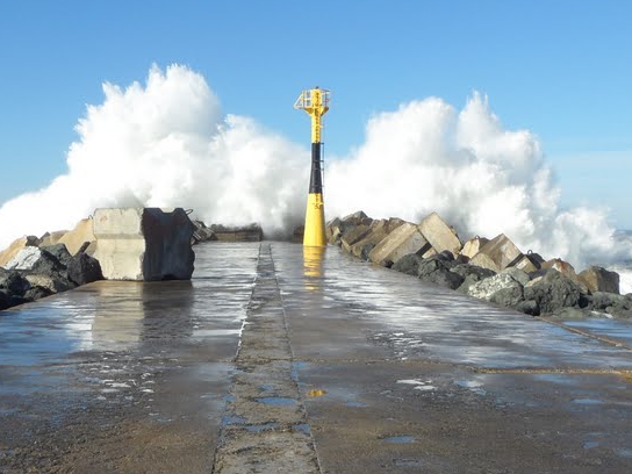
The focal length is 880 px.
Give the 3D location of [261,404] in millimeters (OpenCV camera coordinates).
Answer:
(-248, 757, 4002)

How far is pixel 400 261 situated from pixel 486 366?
9.38 meters

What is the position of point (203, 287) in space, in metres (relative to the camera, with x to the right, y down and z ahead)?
(-1.32, 0.59, 10.25)

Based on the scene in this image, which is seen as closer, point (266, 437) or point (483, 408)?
point (266, 437)

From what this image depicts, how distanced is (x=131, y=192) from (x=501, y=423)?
1092 inches

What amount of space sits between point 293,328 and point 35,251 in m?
5.88

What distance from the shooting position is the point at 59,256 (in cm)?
1184

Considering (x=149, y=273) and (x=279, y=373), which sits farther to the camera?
(x=149, y=273)

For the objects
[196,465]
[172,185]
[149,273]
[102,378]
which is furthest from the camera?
[172,185]

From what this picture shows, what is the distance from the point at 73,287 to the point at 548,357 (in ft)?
21.0

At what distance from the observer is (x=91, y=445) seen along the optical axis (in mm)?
3272

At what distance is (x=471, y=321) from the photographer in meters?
7.41

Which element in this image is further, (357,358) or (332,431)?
(357,358)

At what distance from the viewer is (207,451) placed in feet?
10.5

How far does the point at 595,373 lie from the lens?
16.3 feet

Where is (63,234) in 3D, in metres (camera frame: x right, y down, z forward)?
(-5.72, -0.06, 19.55)

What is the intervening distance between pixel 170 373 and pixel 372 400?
1.24 metres

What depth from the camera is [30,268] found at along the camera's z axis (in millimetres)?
10714

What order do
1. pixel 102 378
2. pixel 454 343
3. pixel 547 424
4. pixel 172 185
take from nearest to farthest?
pixel 547 424 < pixel 102 378 < pixel 454 343 < pixel 172 185

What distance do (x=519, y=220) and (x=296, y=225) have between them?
7249 mm

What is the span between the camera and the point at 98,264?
11.3 metres

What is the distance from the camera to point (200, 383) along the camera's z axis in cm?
450

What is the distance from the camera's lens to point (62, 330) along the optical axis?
21.2 feet
